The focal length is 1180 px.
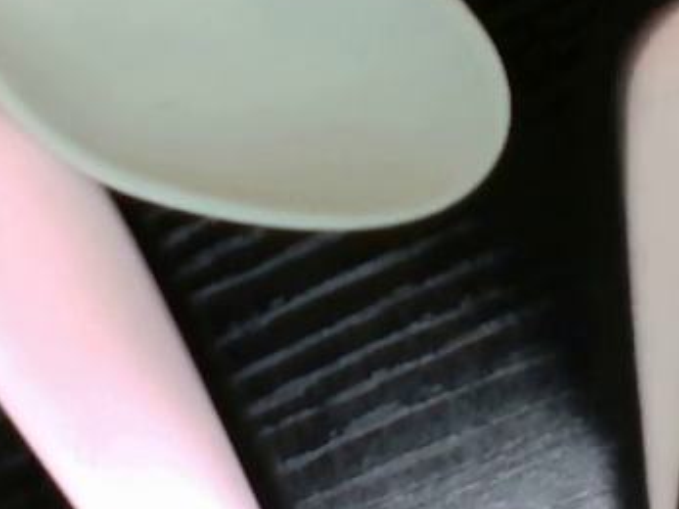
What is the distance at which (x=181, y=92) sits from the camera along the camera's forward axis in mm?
117

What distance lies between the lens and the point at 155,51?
11.6 cm

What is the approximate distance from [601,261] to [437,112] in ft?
0.084

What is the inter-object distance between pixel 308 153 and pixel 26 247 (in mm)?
30

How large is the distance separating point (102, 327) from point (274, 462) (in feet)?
0.086

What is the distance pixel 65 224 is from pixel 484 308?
4.5cm

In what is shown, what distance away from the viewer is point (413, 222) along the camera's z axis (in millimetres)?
125

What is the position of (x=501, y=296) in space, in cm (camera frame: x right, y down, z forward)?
(1.8, 0.5, 12.8)

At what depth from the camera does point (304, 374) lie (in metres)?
0.131

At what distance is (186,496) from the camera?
12.7 centimetres

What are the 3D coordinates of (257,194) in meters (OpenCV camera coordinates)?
(-0.008, -0.006, 0.119)

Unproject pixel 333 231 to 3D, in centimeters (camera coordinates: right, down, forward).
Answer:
(-0.1, -0.2, 12.6)

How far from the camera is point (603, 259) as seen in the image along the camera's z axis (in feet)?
0.414

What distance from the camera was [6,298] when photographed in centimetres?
12.0

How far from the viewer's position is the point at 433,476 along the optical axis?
134 mm

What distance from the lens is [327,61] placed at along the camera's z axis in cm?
11.6

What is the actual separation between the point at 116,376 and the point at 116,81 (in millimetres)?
31

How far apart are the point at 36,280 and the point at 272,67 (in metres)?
0.032
